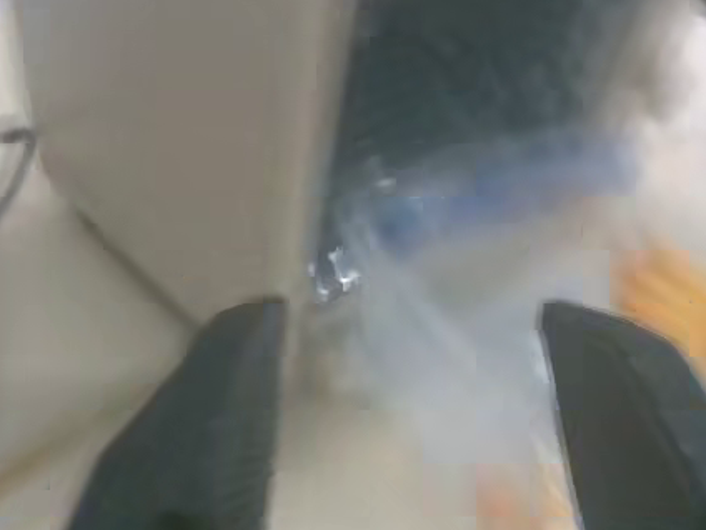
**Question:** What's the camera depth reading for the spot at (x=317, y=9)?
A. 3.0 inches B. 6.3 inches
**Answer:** B.

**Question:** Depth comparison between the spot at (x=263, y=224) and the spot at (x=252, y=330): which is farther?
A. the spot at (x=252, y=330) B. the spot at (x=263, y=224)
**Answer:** B.

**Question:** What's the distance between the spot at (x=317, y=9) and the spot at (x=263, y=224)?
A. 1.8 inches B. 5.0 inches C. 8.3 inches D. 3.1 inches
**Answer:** D.

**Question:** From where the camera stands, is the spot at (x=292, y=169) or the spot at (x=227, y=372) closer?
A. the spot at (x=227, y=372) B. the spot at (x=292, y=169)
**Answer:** A.

